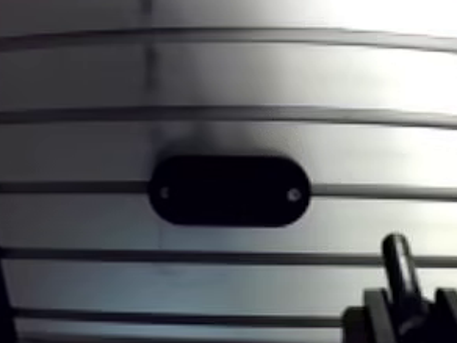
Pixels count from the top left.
The range from the camera to the black oval holder is 37 cm.
The range from the camera to the slotted table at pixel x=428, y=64 is 36 cm.
For the black oval holder, the width is 5 cm.
In the real world, the longest dimension of the black oval holder is about 11 cm.
The vector from the black oval holder at pixel x=229, y=190 to the slotted table has a length of 15 cm.
